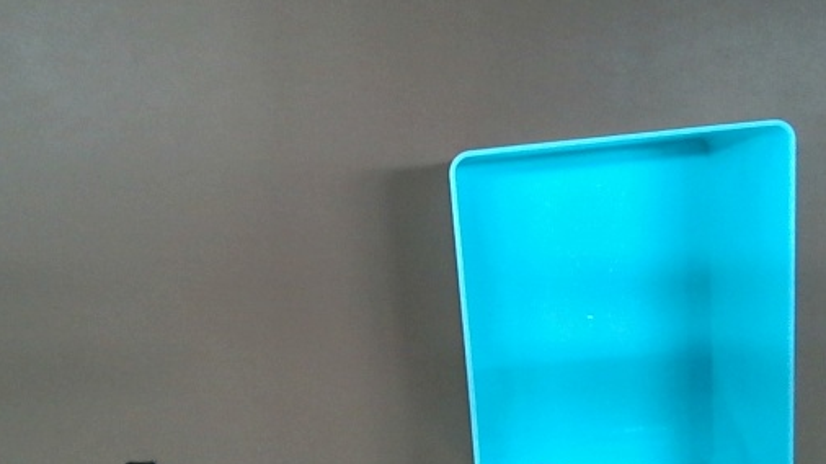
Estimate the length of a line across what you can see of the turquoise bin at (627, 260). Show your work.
True size ≈ 24.9 cm
Edges: (465, 358), (792, 330)
Size in pixels = √((792 - 465)² + (358 - 330)²) = 328 px
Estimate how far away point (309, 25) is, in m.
0.51
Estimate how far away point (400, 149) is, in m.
0.52
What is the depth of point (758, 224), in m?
0.47
